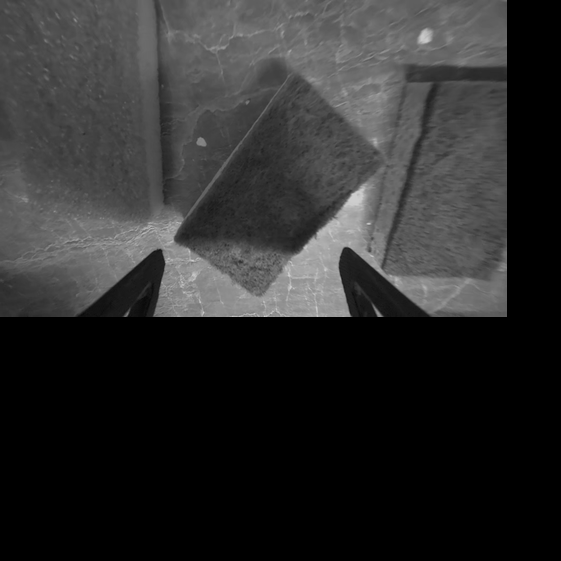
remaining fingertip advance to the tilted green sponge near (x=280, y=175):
0.9 inches
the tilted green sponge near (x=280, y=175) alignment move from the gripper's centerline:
right: 0.7 inches / up: 1.4 inches
